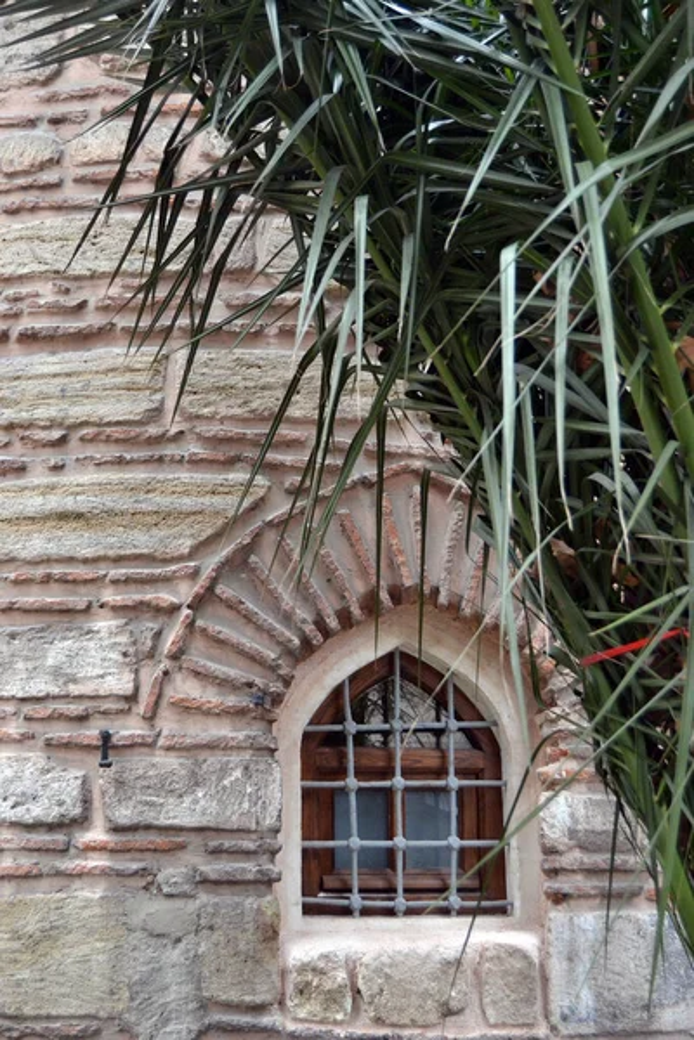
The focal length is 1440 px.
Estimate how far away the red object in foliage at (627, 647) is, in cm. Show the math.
Opposite edges: (580, 663), (687, 630)
Physical size ≈ 14.9 cm
Apparent size = √((687 - 580)² + (663 - 630)²) = 112 px
Depth = focal length × physical size / apparent size = 1440 × 14.9 / 112 = 191.6 cm
